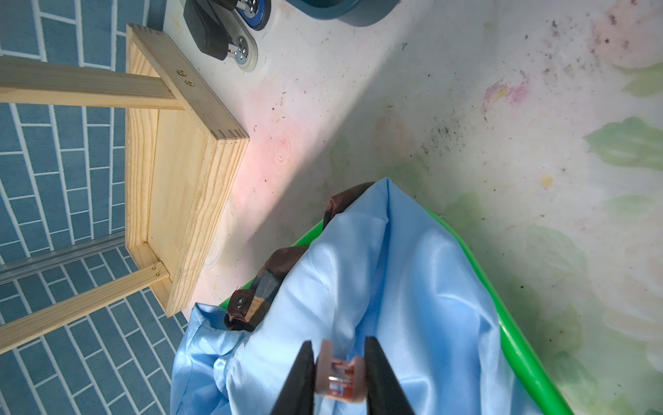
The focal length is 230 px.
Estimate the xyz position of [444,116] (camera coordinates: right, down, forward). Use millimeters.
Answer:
(95, -80, 201)

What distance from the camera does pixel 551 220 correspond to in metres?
0.181

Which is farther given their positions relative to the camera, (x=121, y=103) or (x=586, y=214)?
(x=121, y=103)

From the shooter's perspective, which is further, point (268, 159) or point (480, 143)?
point (268, 159)

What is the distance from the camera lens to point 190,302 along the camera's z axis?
0.658m

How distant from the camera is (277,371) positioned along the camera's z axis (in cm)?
15.5

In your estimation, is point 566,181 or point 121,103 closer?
point 566,181

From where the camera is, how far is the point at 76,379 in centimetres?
57.5

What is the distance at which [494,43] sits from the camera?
17.2cm

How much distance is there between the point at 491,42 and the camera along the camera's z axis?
0.567 ft

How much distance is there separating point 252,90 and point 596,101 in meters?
0.340

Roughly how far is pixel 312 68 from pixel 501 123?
19.2 centimetres

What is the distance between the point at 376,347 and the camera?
3.41 inches

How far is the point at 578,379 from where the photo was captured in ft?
0.648

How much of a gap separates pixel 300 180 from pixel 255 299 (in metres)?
0.161

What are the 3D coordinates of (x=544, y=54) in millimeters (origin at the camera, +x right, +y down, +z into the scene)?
(144, -103, 160)

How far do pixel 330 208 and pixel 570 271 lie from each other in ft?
0.639
